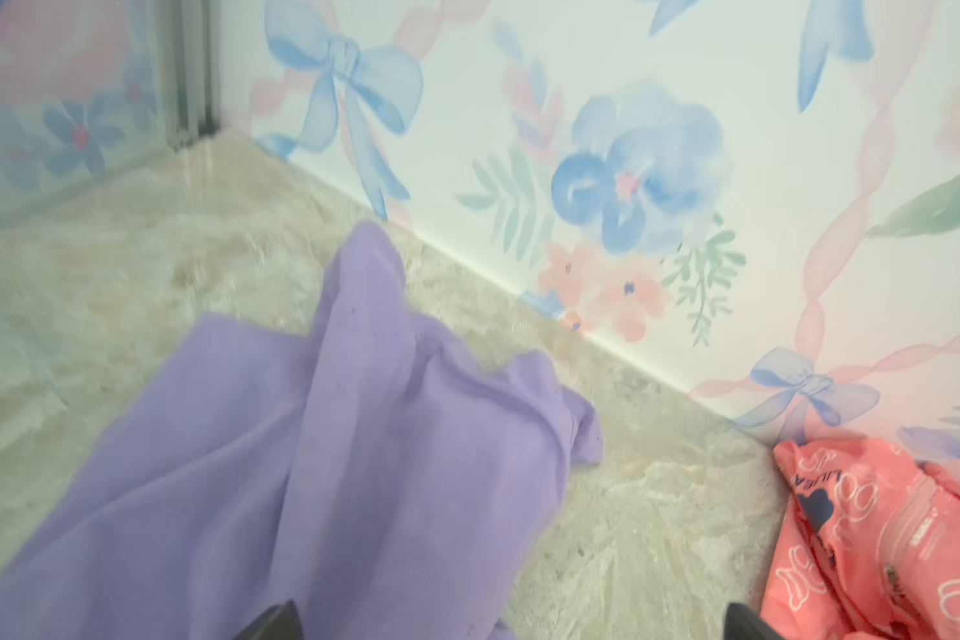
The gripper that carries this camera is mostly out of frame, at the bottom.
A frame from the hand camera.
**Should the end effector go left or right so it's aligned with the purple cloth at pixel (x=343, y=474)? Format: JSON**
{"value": "left"}

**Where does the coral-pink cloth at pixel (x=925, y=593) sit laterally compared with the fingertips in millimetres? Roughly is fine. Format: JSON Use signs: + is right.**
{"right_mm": 306}

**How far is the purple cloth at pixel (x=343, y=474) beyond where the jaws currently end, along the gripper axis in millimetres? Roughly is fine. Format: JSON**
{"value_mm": 120}

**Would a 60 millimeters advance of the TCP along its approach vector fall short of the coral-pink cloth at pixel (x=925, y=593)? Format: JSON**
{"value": true}

